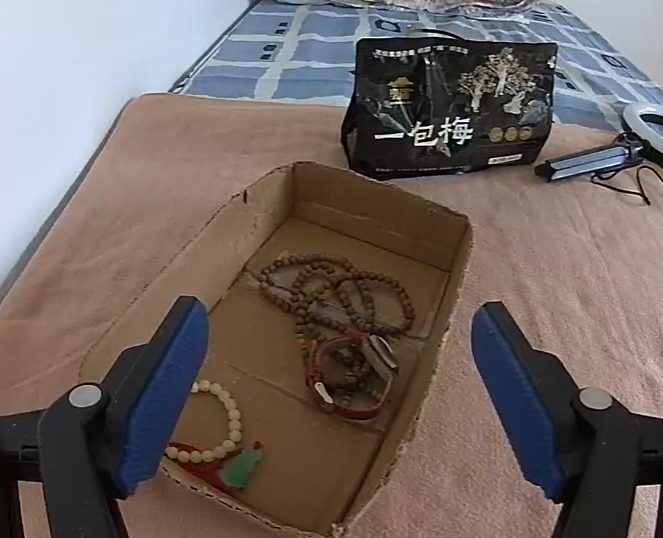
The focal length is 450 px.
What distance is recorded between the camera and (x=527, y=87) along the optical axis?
1.431ft

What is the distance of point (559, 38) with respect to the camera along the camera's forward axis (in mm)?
973

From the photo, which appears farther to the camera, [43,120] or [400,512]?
[43,120]

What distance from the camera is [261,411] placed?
284 mm

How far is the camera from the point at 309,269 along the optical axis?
14.10 inches

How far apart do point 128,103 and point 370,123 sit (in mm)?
339

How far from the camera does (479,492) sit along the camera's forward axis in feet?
0.828

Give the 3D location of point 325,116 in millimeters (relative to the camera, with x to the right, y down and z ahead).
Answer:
(-7, -191, 548)

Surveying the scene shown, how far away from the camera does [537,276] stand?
380mm

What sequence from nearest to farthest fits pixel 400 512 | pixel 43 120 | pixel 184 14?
pixel 400 512 < pixel 43 120 < pixel 184 14

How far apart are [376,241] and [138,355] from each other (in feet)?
1.031

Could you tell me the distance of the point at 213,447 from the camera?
26.2cm

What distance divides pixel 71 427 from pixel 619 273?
45.0cm

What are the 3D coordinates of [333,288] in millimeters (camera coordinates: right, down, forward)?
(1, 16, 354)

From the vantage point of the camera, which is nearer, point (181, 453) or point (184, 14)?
point (181, 453)

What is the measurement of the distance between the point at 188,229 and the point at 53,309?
0.480ft

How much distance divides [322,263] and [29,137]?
309mm

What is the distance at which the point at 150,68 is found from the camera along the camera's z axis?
584 mm

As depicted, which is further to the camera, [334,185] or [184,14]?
[184,14]

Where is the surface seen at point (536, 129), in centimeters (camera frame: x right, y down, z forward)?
(23.6, -15.2, 46.4)

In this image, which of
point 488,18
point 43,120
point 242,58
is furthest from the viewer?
point 488,18

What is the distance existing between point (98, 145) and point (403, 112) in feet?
1.191

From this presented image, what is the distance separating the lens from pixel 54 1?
336mm
